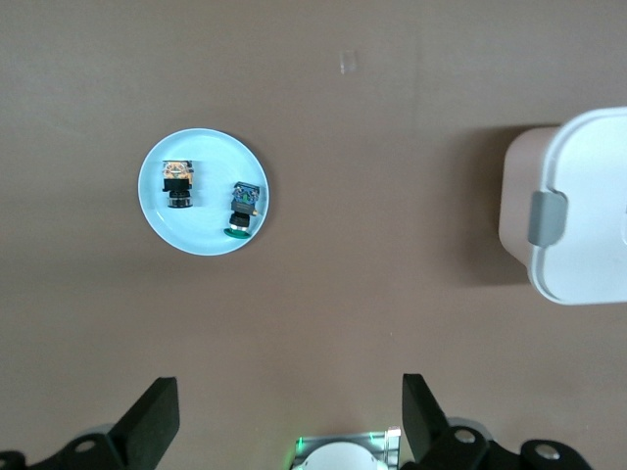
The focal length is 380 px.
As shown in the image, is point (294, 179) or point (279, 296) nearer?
point (294, 179)

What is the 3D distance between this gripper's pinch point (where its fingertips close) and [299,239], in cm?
43.0

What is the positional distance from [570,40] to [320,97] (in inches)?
14.08

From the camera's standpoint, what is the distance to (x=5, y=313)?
23.61 inches

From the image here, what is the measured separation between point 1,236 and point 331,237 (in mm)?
496

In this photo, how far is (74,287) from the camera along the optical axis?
0.59 m

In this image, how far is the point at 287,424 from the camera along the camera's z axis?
2.260 ft

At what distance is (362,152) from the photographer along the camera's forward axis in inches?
21.86

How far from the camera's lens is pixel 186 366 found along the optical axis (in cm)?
64.4

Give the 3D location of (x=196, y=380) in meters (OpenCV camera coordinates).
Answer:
(-0.207, 0.244, 0.652)

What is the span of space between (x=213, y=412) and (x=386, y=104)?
1.942 ft

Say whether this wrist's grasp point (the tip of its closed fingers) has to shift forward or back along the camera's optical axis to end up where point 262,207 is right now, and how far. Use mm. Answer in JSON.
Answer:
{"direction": "forward", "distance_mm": 397}

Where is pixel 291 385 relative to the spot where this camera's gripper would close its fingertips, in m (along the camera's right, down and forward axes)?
(-0.034, 0.194, 0.501)

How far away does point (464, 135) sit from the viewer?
1.823 ft

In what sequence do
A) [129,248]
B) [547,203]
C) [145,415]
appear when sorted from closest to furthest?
[145,415]
[547,203]
[129,248]

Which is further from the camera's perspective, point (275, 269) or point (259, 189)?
point (275, 269)

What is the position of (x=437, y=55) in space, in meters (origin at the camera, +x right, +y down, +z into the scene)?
(0.167, -0.255, 0.522)

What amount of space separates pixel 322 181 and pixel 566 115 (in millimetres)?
373

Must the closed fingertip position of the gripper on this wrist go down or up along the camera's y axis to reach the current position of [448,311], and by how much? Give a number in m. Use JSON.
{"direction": "down", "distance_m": 0.061}

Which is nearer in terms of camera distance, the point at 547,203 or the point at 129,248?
the point at 547,203

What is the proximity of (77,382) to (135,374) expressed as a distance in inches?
3.93

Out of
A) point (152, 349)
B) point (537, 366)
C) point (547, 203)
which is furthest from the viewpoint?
point (537, 366)

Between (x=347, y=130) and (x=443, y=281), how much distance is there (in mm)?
289

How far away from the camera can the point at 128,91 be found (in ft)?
1.69

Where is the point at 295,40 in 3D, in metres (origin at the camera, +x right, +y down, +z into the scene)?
(-0.029, -0.267, 0.508)

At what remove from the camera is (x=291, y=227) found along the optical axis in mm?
583

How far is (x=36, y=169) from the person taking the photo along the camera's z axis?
1.767ft
